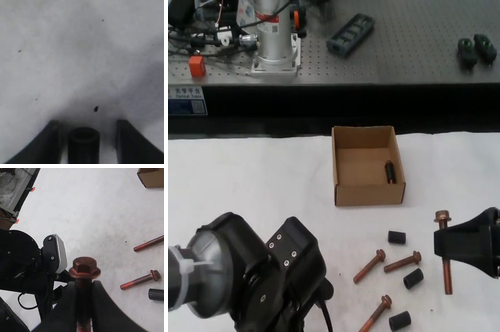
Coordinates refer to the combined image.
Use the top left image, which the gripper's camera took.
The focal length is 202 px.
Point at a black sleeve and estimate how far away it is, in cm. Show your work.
Pixel: (83, 153)
Opposite edges: (68, 156), (98, 156)
Size in pixels = 98 - 68 = 30 px
True size ~ 1.7 cm
Distance from the camera = focal length * true size / size in pixels = 202 * 1.7 / 30 = 11.4 cm
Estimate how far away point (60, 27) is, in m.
0.11
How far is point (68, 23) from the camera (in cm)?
10.7
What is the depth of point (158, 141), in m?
0.13
